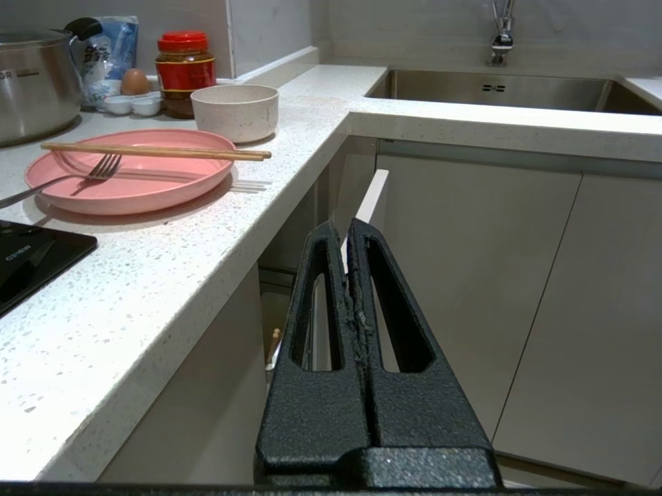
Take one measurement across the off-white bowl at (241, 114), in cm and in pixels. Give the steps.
Physical size ≈ 10.7 cm
Opposite edges: (194, 114), (278, 114)
Size in pixels = 278 − 194 = 84 px
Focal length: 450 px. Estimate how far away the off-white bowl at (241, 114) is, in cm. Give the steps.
Depth = focal length × physical size / size in pixels = 450 × 10.7 / 84 = 57.3 cm
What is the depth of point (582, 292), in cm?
77.9
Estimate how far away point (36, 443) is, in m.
0.207
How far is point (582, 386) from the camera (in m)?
0.881
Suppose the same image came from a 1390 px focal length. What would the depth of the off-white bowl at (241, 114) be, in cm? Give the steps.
Depth = focal length × physical size / size in pixels = 1390 × 10.7 / 84 = 177.1 cm
